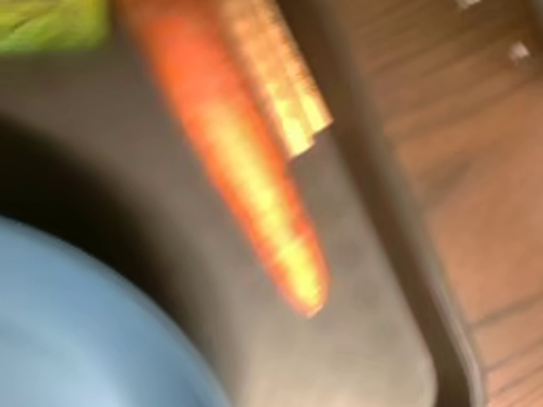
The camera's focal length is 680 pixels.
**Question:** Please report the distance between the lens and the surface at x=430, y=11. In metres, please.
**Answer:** Around 0.243 metres

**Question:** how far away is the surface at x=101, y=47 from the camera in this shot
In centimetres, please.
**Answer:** Around 22.6 centimetres

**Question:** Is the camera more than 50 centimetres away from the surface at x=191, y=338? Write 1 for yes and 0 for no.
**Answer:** 0

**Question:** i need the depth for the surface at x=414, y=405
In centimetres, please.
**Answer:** Around 25.4 centimetres

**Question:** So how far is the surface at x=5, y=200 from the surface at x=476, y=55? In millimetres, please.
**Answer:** Around 170 millimetres

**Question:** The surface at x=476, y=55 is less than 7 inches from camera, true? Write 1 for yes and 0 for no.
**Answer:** 0

